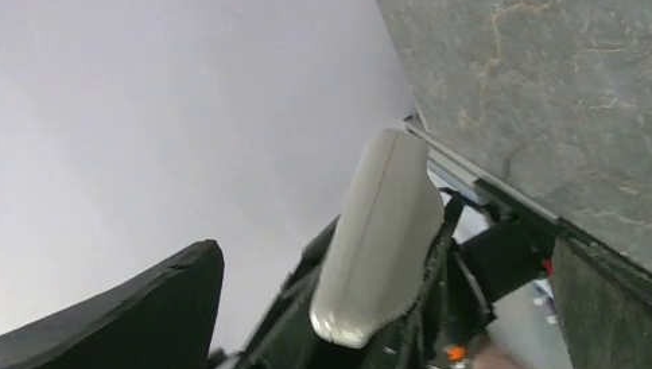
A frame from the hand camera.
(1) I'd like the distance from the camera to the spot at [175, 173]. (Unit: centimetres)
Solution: 74.7 centimetres
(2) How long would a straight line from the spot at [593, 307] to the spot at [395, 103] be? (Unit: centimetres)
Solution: 68.4 centimetres
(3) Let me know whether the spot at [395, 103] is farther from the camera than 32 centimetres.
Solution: yes
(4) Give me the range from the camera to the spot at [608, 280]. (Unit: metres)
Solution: 0.106 metres
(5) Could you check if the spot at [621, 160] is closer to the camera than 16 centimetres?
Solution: no
